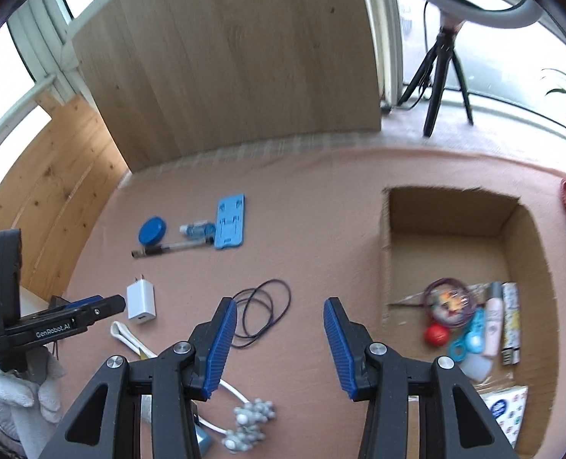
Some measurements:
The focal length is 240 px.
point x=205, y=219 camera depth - 12.3 inches
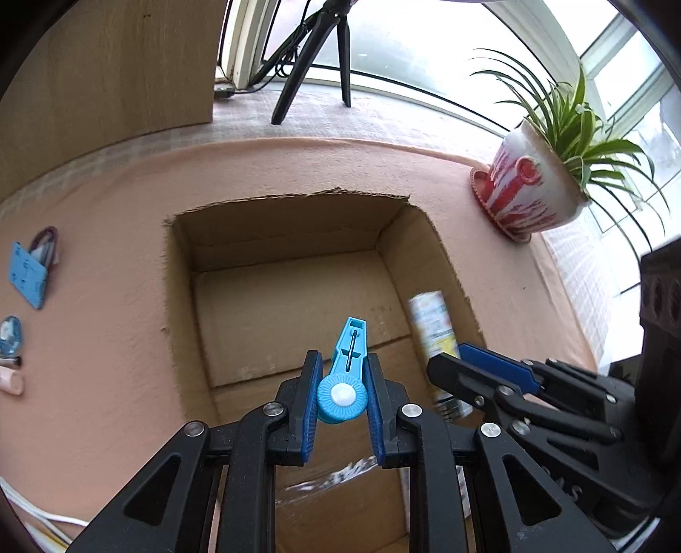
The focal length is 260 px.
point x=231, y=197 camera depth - 8.0 inches
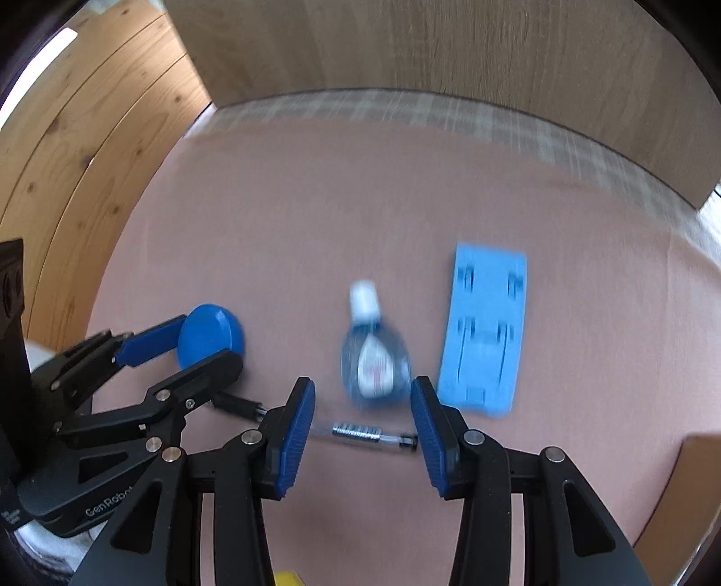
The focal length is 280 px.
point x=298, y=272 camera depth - 6.2 inches
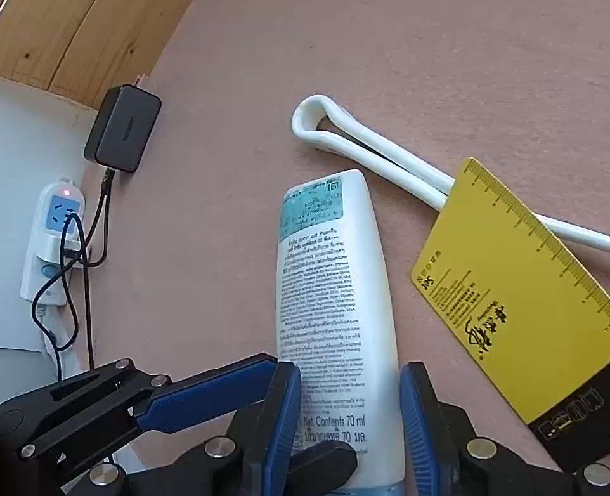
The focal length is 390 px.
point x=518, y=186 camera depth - 4.8 inches
